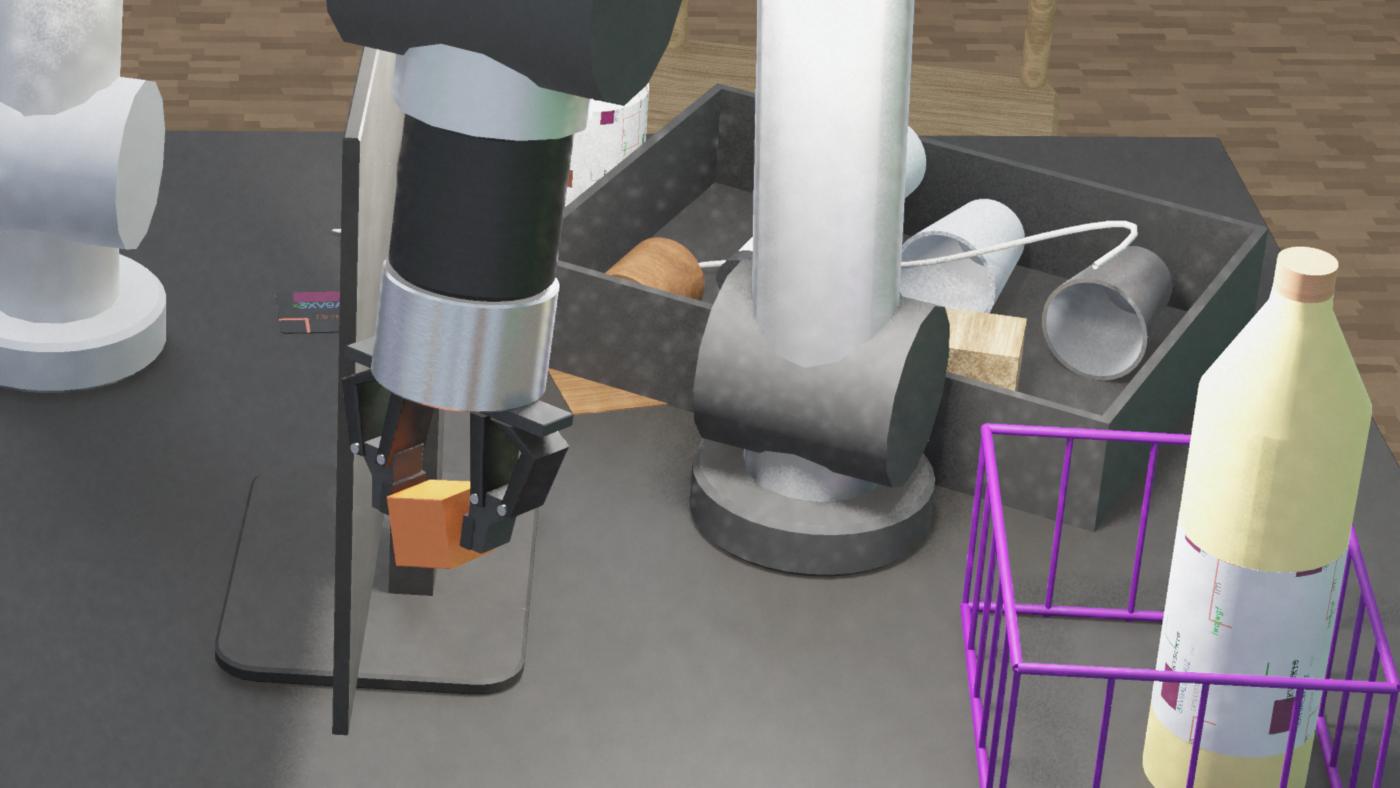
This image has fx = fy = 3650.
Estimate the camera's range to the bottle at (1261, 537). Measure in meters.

roughly 1.85 m

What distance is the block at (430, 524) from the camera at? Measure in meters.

roughly 1.59 m

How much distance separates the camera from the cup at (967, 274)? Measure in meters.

roughly 2.42 m

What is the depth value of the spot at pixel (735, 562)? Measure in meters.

roughly 2.12 m

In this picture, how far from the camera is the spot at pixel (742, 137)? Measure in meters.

roughly 2.52 m

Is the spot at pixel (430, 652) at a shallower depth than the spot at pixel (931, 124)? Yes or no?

yes

